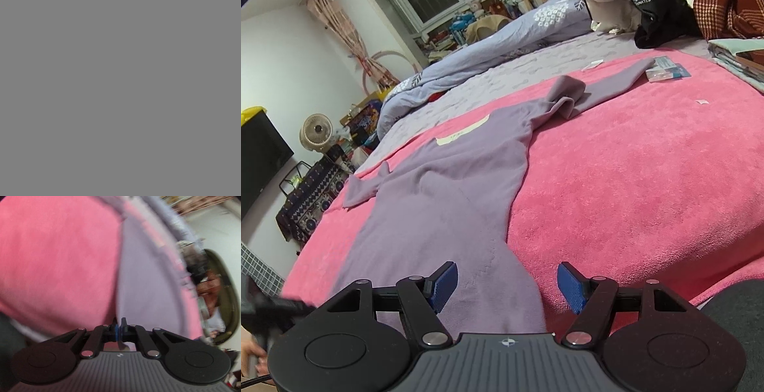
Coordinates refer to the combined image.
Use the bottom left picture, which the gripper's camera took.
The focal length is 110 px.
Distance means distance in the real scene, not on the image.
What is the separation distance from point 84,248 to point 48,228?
0.073 meters

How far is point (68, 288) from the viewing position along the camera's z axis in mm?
131

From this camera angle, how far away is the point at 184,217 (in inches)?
69.18

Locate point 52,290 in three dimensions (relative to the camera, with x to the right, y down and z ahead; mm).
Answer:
(-80, -4, 115)

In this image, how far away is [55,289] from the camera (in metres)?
0.118

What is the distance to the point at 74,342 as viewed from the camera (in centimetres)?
6.9

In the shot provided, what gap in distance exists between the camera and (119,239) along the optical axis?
0.823 ft

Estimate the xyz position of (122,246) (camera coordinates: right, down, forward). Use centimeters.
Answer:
(0.2, -11.1, 24.8)

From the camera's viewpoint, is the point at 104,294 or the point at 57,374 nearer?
the point at 57,374

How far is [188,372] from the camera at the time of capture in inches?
1.50

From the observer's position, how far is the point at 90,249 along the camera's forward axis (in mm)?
178

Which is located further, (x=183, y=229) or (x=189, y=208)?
(x=189, y=208)

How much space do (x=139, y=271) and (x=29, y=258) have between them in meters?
0.217

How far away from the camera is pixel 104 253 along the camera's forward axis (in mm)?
200

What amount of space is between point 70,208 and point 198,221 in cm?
292.4

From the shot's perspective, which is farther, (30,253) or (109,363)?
(30,253)

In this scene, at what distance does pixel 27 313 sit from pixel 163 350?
13.4 cm
